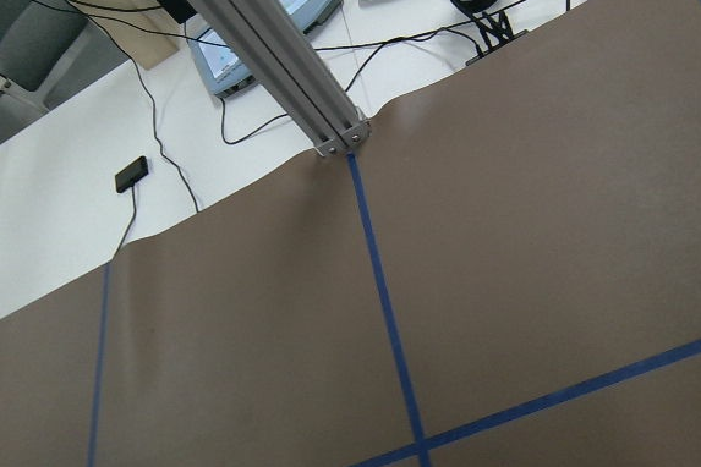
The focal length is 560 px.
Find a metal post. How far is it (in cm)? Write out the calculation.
Pixel: (246, 14)
Opposite edges: (253, 73), (300, 32)
Size in pixels = √((300 − 253)² + (73 − 32)²) = 62 px
Physical size ≈ 6.3 cm
Depth = focal length × physical size ÷ size in pixels = 560 × 6.3 ÷ 62 = 56.9 cm
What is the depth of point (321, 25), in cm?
101.0
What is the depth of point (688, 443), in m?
0.41
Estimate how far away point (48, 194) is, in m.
1.19
